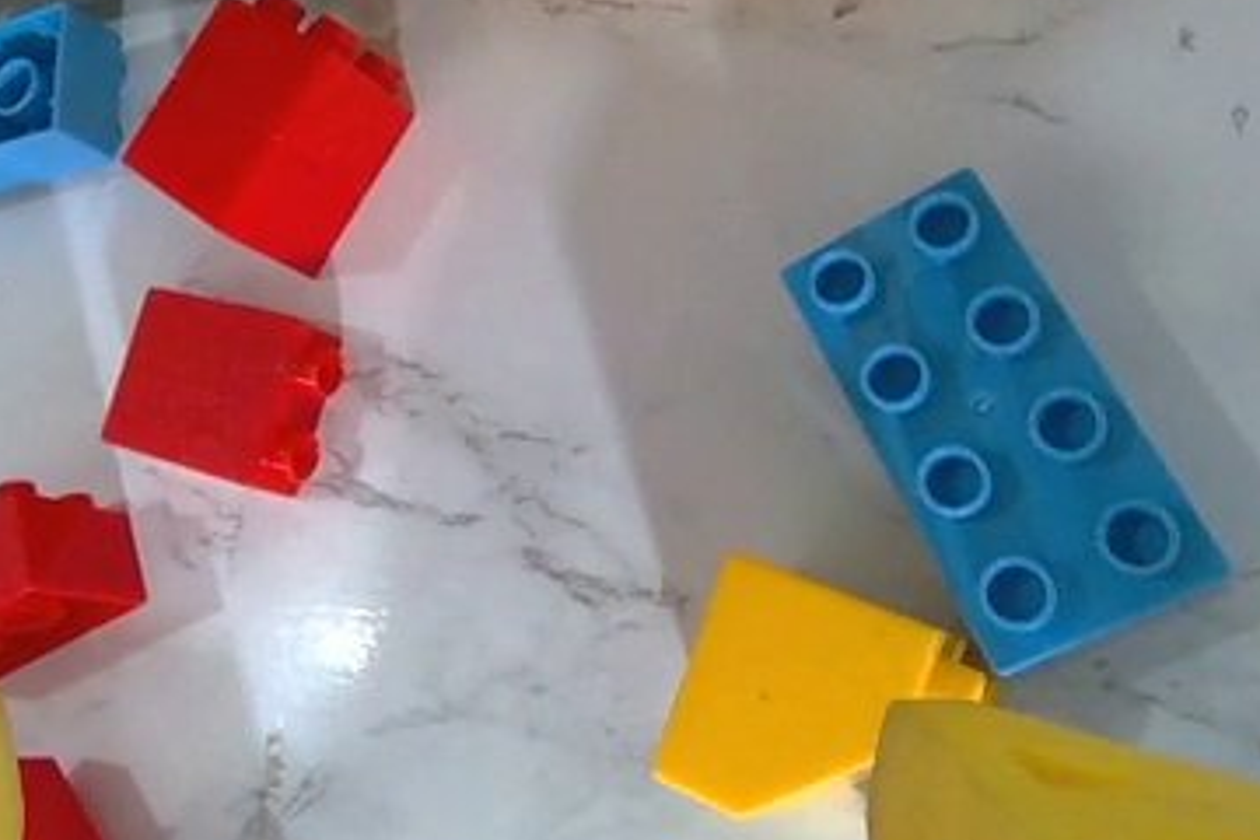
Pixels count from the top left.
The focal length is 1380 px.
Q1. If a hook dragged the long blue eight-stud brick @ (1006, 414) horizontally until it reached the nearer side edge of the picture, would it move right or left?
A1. right

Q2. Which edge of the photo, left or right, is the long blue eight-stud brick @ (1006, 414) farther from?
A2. left

